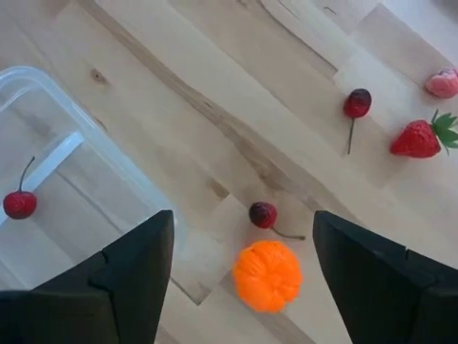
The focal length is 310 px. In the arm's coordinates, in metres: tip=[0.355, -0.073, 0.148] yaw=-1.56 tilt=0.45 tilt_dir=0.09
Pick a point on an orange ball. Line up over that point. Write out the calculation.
Orange ball: pixel (267, 275)
Where the gripper would land: (243, 210)
Error right in the picture: about 0.017 m
Error up in the picture: about -0.046 m
Picture right, in the arm's axes = (cos(yaw), sin(yaw)) = (cos(-1.56), sin(-1.56)) = (0.011, -1.000)
Picture up, in the arm's axes = (-sin(yaw), cos(yaw)) = (1.000, 0.011)
Move = error right * picture right + error up * picture up = 0.017 * (0.011, -1.000) + (-0.046) * (1.000, 0.011) = (-0.046, -0.018) m
Goal = tip + move = (0.355, -0.073) + (-0.046, -0.018) = (0.309, -0.091) m
Distance to move = sqrt((-0.046)^2 + (-0.018)^2) = 0.049 m
Lined up before the move (within 0.02 m)? 0.049 >= 0.02, so no
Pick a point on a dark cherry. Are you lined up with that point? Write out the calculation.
Dark cherry: pixel (262, 215)
Where the gripper would land: (243, 210)
Error right in the picture: about 0.015 m
Error up in the picture: about -0.004 m
Picture right, in the arm's axes = (cos(yaw), sin(yaw)) = (cos(-1.56), sin(-1.56)) = (0.011, -1.000)
Picture up, in the arm's axes = (-sin(yaw), cos(yaw)) = (1.000, 0.011)
Move = error right * picture right + error up * picture up = 0.015 * (0.011, -1.000) + (-0.004) * (1.000, 0.011) = (-0.004, -0.015) m
Goal = tip + move = (0.355, -0.073) + (-0.004, -0.015) = (0.351, -0.088) m
Distance to move = sqrt((-0.004)^2 + (-0.015)^2) = 0.016 m
Lined up (within 0.02 m)? 0.016 < 0.02, so yes
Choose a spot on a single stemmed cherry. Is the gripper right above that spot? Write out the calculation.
Single stemmed cherry: pixel (19, 203)
Where the gripper would land: (243, 210)
Error right in the picture: about -0.176 m
Error up in the picture: about 0.005 m
Picture right, in the arm's axes = (cos(yaw), sin(yaw)) = (cos(-1.56), sin(-1.56)) = (0.011, -1.000)
Picture up, in the arm's axes = (-sin(yaw), cos(yaw)) = (1.000, 0.011)
Move = error right * picture right + error up * picture up = -0.176 * (0.011, -1.000) + 0.005 * (1.000, 0.011) = (0.003, 0.176) m
Goal = tip + move = (0.355, -0.073) + (0.003, 0.176) = (0.358, 0.103) m
Distance to move = sqrt(0.003^2 + 0.176^2) = 0.176 m
Lined up (within 0.02 m)? 0.176 >= 0.02, so no
